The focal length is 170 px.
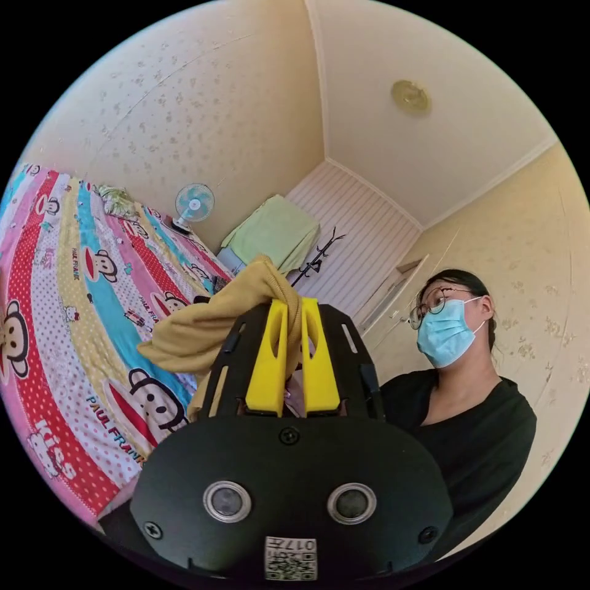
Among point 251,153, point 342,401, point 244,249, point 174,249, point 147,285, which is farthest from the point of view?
point 244,249

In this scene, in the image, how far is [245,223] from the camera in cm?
238.6

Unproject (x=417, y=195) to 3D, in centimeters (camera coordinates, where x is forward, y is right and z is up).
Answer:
(197.2, 183.0, 162.2)

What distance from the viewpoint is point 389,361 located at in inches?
42.18

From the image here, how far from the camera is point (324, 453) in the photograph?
0.042 metres

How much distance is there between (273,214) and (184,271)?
1.916m

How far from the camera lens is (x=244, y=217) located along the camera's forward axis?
2.416 meters

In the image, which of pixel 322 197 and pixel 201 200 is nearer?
pixel 201 200

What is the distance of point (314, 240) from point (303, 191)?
3.244ft

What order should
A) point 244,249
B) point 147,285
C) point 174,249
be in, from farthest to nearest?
point 244,249, point 174,249, point 147,285

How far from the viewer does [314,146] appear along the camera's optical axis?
6.969ft

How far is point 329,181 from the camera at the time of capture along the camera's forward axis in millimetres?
2604

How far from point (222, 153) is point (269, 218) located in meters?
1.197

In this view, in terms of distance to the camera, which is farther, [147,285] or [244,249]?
[244,249]

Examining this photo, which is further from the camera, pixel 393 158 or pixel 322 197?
pixel 322 197

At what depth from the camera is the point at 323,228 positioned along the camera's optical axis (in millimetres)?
2658

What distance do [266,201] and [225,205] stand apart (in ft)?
2.400

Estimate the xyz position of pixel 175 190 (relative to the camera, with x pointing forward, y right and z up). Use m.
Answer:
(1.211, -1.175, 1.067)

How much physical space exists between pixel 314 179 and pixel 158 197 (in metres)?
2.498

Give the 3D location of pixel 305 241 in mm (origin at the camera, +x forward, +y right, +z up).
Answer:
(2426, 116, 883)

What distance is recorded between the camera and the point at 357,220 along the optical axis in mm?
2617

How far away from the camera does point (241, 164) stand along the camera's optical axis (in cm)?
157.5

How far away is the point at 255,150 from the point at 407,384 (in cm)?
243.9
